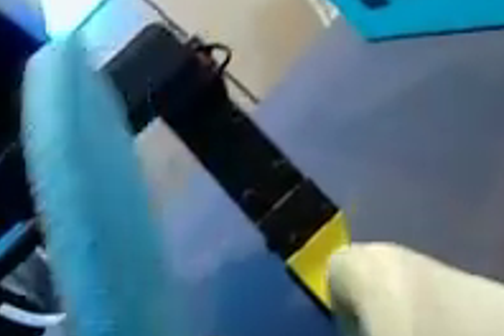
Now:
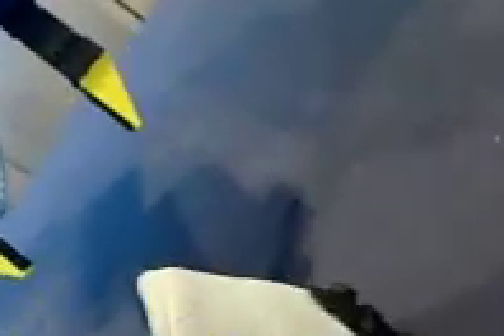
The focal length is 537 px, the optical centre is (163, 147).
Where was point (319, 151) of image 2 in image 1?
[477, 205]
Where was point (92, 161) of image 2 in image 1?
[204, 224]
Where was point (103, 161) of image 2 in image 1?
[216, 223]
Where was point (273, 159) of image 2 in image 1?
[421, 216]
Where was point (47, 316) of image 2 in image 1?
out of view
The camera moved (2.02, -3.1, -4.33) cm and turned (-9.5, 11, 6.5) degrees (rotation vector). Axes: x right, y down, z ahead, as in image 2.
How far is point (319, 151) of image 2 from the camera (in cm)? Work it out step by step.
Match in image 1: (477, 205)
Lens distortion: too large to triangulate
Depth by eye ≈ 31.5 cm
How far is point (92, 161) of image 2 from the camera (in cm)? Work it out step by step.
Match in image 1: (204, 224)
Lens distortion: small
Without the rotation = (204, 224) rotated by (9.5, -11, -6.5) degrees = (104, 135)
Shift in y = 135 - 161 = -26 px
Pixels from centre = 135 - 147 = -12 px
Depth = (focal length * move down - pixels from centre * move ahead) / shift = (537 * (-3.1) - (-12) * (-4.33)) / (-26) = (-1664.7 - 51.96) / (-26) = -1716.66 / (-26) = 66.0 cm
